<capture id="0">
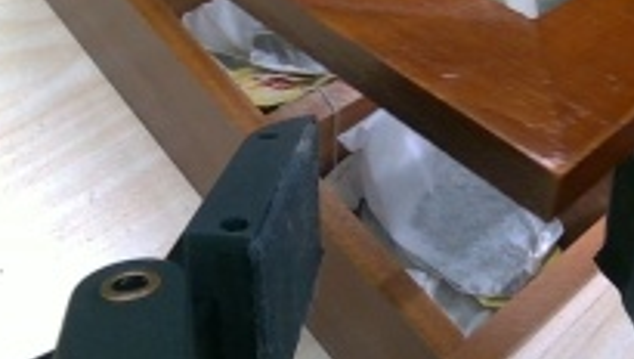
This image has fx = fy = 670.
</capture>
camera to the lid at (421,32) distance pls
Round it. 0.09 m
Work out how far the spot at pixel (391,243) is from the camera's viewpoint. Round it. 0.15 m
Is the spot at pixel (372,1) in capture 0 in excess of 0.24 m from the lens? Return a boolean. False
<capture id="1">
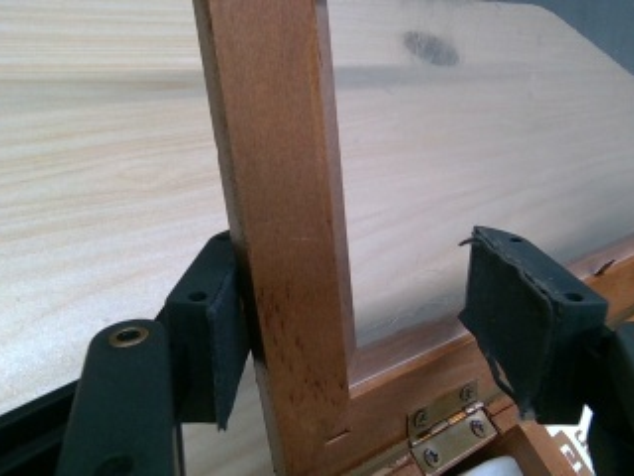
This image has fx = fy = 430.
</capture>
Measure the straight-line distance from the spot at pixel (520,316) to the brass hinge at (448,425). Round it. 0.03 m
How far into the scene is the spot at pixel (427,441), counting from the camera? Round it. 0.09 m
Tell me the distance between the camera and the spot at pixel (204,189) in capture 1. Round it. 0.19 m
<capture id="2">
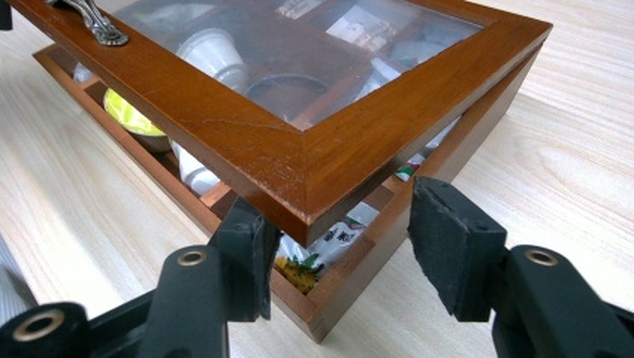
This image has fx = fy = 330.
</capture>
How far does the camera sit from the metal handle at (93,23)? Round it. 0.14 m
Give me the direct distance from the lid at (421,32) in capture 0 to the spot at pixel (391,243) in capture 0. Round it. 0.07 m
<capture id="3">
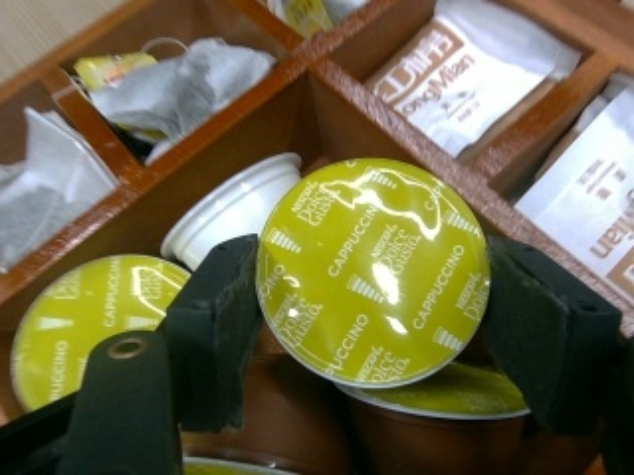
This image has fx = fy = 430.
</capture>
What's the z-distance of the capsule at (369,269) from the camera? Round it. 0.08 m
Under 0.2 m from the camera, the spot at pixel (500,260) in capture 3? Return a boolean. True
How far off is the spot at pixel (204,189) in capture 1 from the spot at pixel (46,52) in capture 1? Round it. 0.12 m
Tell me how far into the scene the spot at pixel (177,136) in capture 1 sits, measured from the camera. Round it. 0.21 m
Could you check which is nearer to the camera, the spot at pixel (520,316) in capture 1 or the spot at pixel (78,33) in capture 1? The spot at pixel (520,316) in capture 1
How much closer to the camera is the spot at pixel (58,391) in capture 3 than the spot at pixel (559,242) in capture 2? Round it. 0.06 m
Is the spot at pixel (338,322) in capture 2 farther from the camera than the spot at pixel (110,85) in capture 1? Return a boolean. False
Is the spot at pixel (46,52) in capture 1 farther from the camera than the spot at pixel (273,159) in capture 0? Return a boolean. True
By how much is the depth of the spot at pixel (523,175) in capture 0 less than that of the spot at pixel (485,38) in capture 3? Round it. 0.06 m
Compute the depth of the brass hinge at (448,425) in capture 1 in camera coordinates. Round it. 0.09 m
